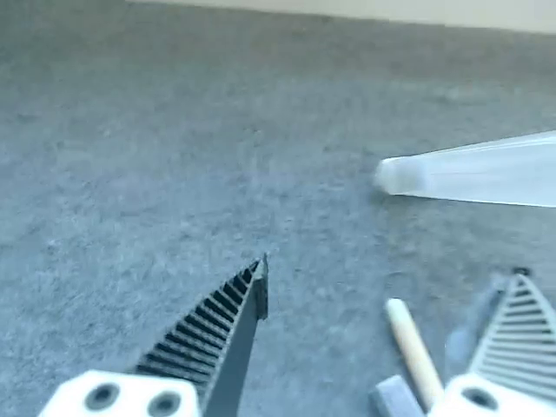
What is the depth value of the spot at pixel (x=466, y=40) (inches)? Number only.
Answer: 16.4
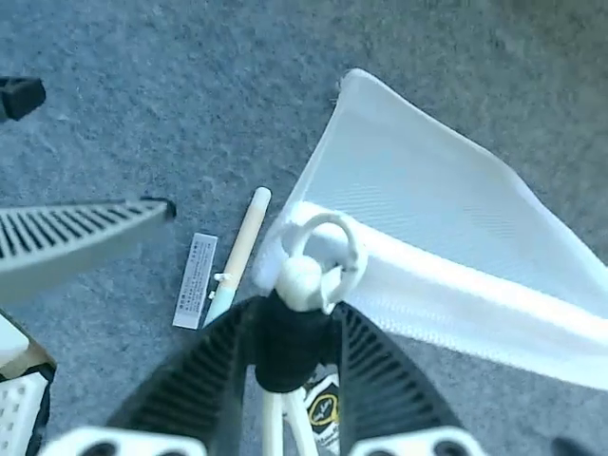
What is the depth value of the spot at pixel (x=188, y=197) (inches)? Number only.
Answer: 11.5
